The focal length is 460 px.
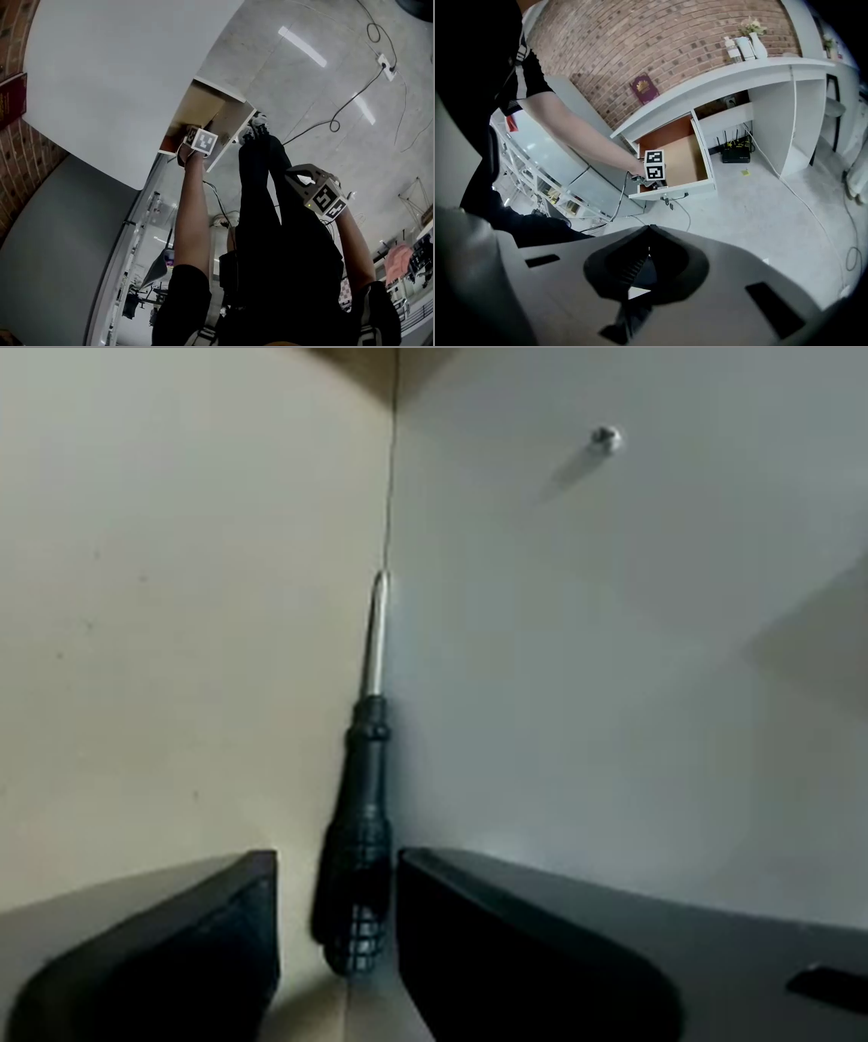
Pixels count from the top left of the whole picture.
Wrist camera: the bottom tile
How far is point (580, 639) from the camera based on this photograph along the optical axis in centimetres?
11.1

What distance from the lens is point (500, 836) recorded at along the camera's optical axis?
11.0 centimetres

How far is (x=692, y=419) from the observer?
0.314 ft

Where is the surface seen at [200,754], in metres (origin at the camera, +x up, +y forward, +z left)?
(-0.014, 0.088, 0.048)

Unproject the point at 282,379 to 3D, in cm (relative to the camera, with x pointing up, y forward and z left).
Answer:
(9.1, 10.9, 4.1)

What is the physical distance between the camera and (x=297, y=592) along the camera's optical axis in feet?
0.38

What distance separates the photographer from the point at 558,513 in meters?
0.11

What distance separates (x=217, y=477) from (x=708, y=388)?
11.9cm

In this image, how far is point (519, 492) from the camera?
11.5 cm

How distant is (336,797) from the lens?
0.12m

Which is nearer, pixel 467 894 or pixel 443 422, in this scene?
pixel 467 894

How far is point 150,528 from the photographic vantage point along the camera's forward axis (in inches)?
3.07

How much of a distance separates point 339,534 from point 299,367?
0.06m

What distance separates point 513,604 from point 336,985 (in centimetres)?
11.4

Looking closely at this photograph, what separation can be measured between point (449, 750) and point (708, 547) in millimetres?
72

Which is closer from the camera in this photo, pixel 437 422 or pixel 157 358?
pixel 157 358

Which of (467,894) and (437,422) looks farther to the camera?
(437,422)

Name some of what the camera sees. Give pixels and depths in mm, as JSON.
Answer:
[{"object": "slim black-handled screwdriver", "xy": [352, 800], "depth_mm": 117}]
